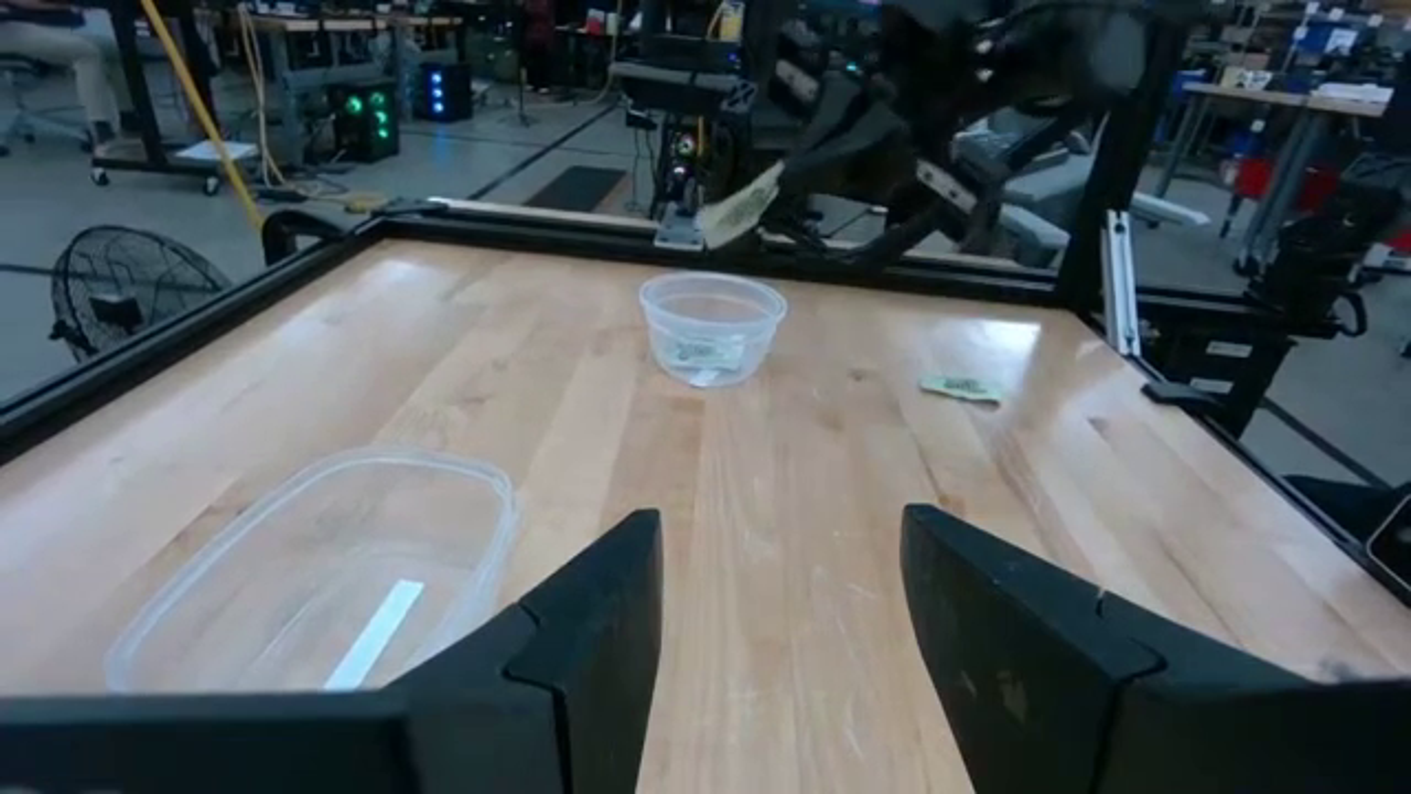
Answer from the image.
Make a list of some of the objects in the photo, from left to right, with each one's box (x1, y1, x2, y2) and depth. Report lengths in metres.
black fan: [51, 225, 231, 360]; 1.605 m
clear plastic container: [106, 448, 518, 693]; 0.325 m
black computer tower: [328, 82, 399, 163]; 3.749 m
black computer tower: [412, 64, 474, 121]; 4.327 m
clear plastic container: [639, 273, 787, 388]; 0.490 m
green packet: [666, 337, 745, 371]; 0.505 m
green packet: [919, 375, 1001, 404]; 0.550 m

